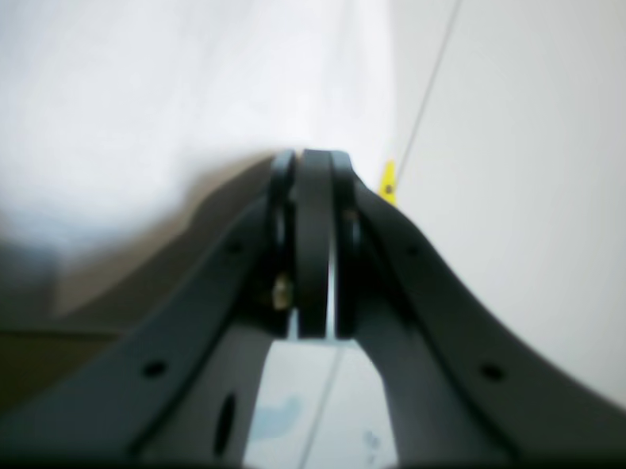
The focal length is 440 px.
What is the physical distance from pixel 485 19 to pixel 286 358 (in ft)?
0.644

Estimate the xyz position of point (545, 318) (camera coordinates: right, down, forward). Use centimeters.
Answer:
(14.0, 5.0, 26.1)

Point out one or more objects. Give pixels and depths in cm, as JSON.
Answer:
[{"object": "yellow tag", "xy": [388, 180], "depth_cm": 20.0}, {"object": "white T-shirt", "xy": [131, 49], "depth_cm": 14.5}]

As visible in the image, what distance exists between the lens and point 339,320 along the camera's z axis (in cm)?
9.5

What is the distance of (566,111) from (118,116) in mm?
248

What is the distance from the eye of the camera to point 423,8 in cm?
20.2

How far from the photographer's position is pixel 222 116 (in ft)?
0.528

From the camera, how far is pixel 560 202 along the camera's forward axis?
25.9 cm

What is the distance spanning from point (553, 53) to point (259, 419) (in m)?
0.253

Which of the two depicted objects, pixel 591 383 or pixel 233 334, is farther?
pixel 591 383

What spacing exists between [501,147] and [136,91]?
0.184m

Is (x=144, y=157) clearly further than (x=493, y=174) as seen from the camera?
No

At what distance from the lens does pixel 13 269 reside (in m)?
0.137

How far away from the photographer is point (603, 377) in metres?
0.296

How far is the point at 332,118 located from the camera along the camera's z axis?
0.183m

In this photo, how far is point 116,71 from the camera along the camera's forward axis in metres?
0.143

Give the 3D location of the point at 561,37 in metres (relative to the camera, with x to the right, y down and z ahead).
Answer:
(0.147, -0.117, 0.249)

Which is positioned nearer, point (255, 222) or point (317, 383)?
point (255, 222)
